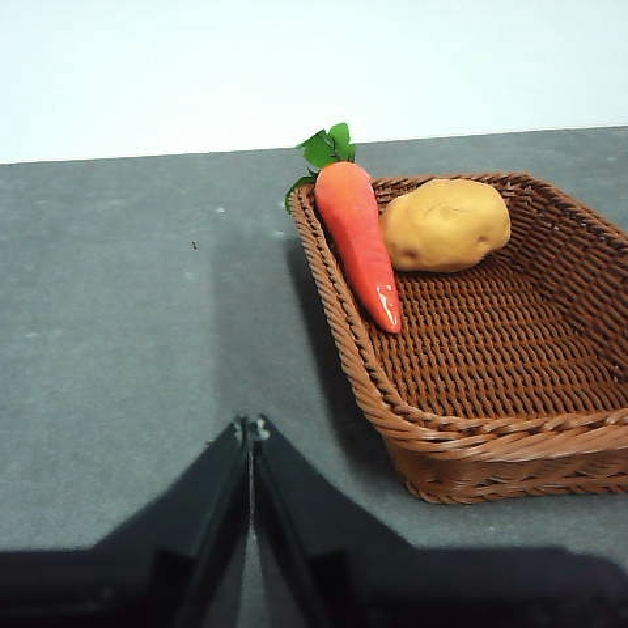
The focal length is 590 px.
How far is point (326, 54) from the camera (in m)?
0.69
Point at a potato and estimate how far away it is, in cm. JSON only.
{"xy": [448, 223], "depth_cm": 39.5}
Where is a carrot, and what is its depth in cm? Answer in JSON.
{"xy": [343, 192], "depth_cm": 40.9}
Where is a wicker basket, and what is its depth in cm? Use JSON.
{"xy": [516, 386], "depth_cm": 32.3}
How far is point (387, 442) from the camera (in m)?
0.26
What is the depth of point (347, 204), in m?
0.40
